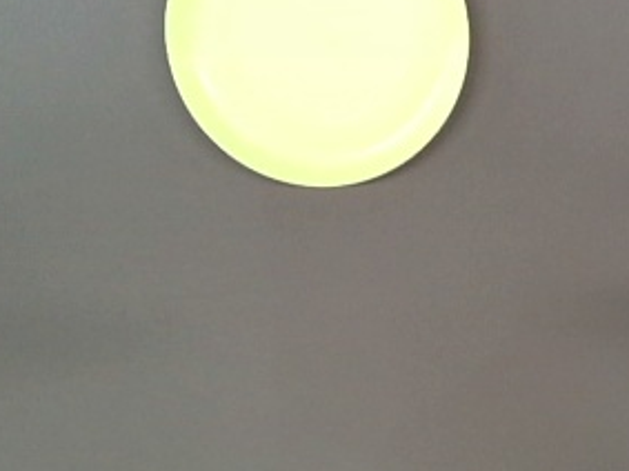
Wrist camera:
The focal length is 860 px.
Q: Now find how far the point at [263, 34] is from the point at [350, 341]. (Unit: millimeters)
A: Approx. 214 mm
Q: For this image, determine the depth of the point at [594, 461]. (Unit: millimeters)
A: Approx. 604 mm
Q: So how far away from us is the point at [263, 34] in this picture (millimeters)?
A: Approx. 550 mm
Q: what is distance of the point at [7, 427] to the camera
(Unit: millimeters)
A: Approx. 657 mm
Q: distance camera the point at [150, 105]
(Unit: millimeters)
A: Approx. 576 mm
